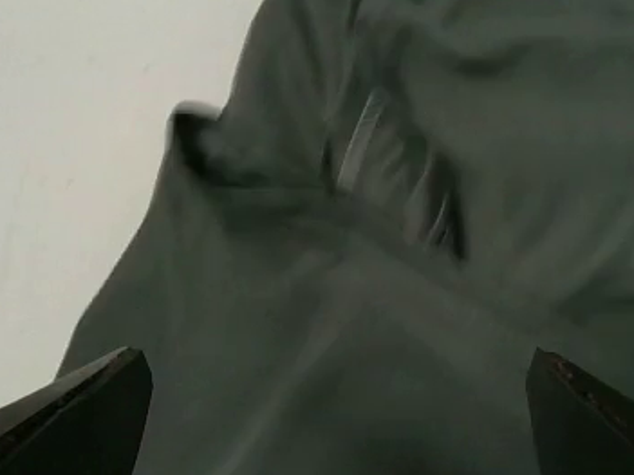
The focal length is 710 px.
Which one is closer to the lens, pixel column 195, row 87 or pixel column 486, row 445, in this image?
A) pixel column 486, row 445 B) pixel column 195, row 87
A)
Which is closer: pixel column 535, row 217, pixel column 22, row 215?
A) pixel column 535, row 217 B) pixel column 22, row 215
A)
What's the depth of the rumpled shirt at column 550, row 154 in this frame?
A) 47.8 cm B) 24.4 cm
B)
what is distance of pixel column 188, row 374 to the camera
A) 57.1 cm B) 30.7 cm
B)
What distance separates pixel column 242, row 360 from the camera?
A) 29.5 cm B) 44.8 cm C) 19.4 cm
A)
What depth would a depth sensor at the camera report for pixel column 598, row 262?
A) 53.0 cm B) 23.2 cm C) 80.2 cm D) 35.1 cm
B)
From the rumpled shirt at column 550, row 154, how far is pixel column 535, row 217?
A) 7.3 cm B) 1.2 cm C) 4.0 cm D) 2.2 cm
D)
